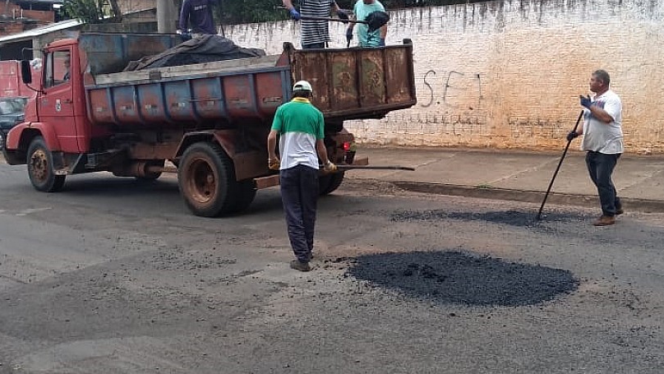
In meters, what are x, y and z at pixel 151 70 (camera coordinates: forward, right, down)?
(10.42, -2.33, -1.51)

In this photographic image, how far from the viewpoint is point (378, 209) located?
10004mm

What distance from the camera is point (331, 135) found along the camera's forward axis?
10273mm

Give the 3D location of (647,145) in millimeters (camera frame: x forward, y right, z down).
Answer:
(12502, 5065, -668)

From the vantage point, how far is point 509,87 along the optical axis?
45.5 ft

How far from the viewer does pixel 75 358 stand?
205 inches

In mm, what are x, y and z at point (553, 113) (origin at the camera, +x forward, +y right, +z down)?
(13393, 3782, -1261)

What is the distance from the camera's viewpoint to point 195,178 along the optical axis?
10.3 metres

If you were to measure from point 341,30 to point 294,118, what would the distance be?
9.39 metres

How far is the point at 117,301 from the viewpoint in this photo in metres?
6.40

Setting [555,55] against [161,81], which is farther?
[555,55]

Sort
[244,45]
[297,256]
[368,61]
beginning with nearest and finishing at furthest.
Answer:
[297,256] → [368,61] → [244,45]

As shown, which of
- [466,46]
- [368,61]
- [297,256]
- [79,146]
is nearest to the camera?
[297,256]

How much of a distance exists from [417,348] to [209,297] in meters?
2.02

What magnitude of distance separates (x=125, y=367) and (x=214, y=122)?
211 inches

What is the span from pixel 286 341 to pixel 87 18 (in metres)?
22.2

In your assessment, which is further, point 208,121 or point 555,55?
point 555,55

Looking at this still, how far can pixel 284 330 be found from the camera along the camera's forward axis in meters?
5.47

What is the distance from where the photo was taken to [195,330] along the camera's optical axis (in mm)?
5595

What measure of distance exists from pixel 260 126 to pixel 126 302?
12.8ft

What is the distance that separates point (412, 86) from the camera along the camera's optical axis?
34.1 ft

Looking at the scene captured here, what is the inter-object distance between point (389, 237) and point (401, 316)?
8.53 ft

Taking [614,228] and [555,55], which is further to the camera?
[555,55]
